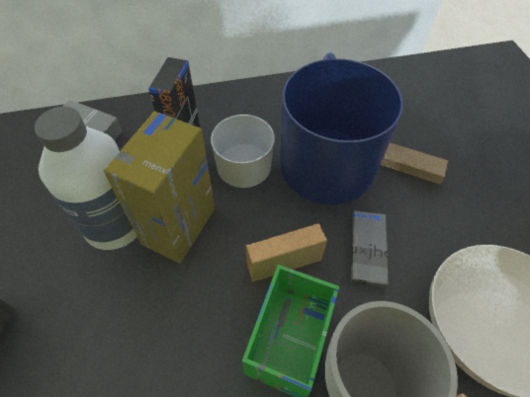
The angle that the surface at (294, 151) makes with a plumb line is 1°.
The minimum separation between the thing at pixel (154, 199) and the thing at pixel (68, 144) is 0.8 cm.
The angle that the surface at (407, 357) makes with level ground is 82°.
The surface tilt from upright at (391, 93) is 1°.
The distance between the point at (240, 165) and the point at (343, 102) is 12.1 cm.
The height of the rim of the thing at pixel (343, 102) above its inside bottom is 9.0 cm.
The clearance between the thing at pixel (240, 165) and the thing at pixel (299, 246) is 7.2 cm.
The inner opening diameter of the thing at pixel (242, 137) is 5.5 cm.
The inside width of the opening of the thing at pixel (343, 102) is 9.2 cm.
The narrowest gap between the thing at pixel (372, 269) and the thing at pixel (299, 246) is 2.5 cm.
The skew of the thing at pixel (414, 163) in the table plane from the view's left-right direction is 24°.
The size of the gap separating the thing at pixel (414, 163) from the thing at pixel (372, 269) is 5.8 cm.
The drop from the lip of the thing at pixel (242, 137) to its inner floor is 4.0 cm.
